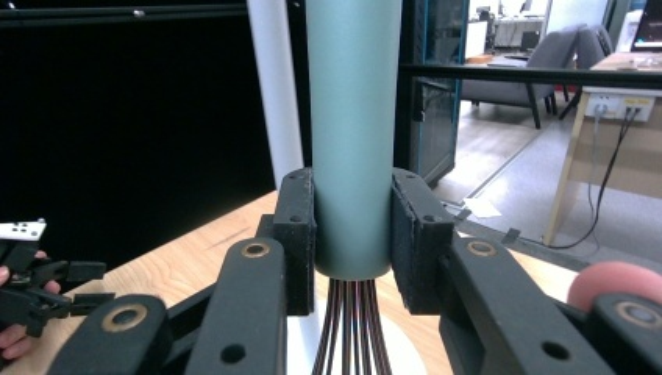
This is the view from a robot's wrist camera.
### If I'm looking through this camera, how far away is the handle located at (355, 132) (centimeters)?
8.4 cm

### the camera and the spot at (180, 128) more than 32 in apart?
yes

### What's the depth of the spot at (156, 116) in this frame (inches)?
43.9 in

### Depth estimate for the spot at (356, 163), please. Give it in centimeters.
8.6 cm

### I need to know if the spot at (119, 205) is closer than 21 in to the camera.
no

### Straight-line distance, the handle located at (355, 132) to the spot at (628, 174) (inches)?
60.9 in

